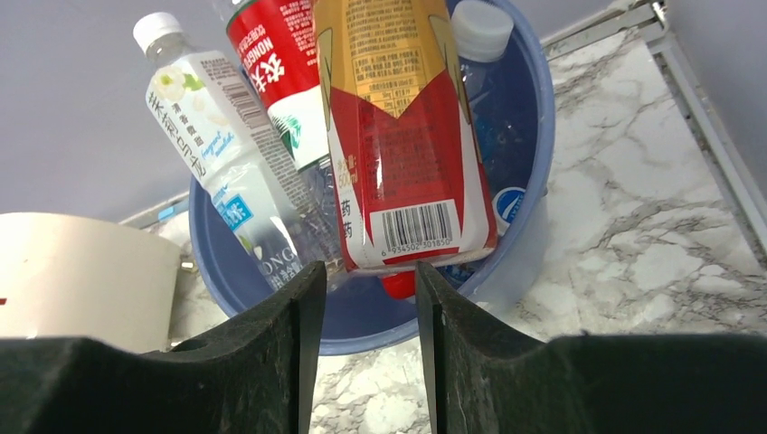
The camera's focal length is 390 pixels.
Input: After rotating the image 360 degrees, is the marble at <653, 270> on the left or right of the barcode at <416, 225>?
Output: Right.
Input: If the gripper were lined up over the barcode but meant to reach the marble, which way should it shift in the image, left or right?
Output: Right.
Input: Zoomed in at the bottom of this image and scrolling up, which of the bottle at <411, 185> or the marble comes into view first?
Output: The marble.
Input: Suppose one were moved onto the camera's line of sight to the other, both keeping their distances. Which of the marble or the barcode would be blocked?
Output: The marble.
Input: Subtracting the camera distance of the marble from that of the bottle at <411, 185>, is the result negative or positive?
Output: Negative.
